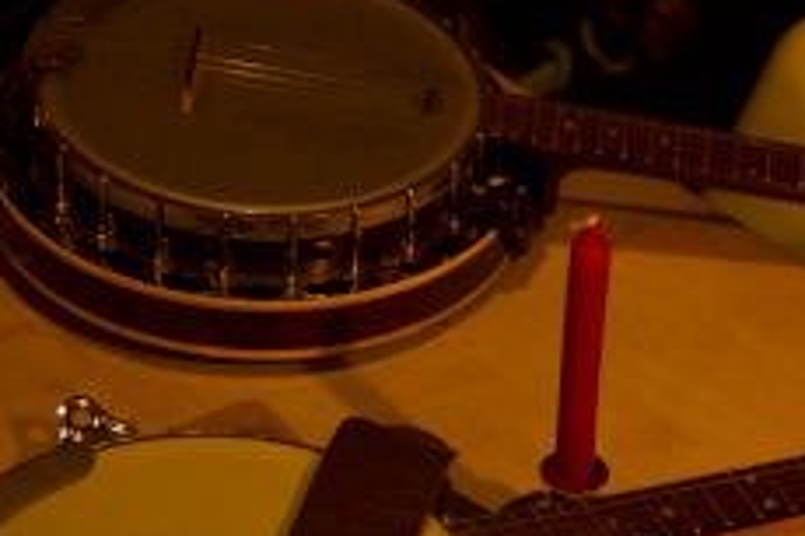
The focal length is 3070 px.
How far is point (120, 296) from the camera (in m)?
1.665
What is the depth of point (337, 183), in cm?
165.8
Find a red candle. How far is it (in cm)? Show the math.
Position in the image: (582, 362)
Endpoints: (572, 492), (593, 218)
Apparent size = √((593 - 572)² + (492 - 218)²) = 275 px
Actual size ≈ 13.7 cm
Distance from the camera = focal length × actual size / apparent size = 3070 × 13.7 / 275 = 152.9 cm
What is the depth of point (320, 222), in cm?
164.2
